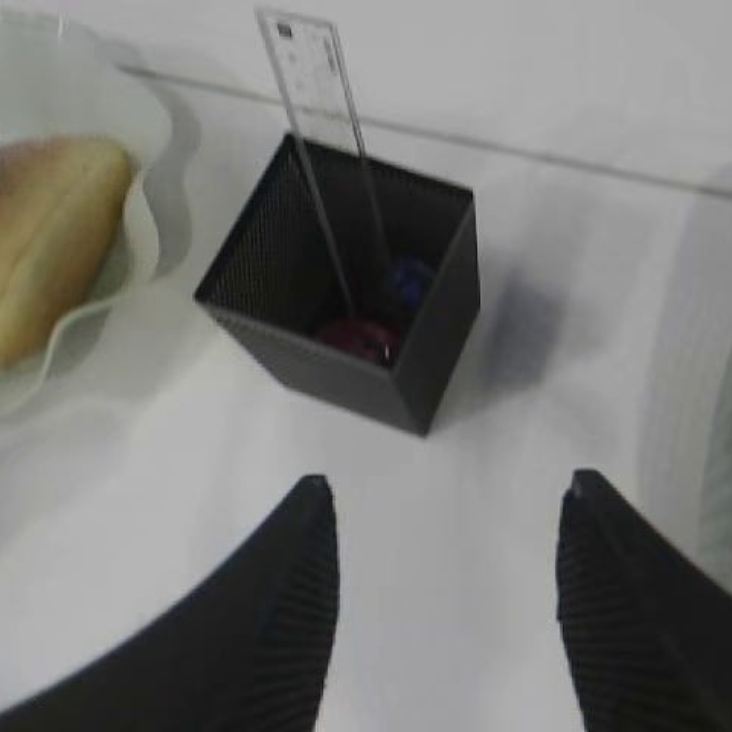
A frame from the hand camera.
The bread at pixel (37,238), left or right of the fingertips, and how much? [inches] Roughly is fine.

7 inches left

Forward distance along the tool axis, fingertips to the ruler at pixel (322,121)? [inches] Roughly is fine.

6 inches

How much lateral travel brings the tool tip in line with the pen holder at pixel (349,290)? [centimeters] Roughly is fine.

4 centimeters left

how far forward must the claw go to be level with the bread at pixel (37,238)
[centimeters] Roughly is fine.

21 centimeters

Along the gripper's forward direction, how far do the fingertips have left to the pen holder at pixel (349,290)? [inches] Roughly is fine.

9 inches

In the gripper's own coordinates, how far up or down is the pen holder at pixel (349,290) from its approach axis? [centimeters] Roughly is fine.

5 centimeters down

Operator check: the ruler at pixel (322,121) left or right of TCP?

Left

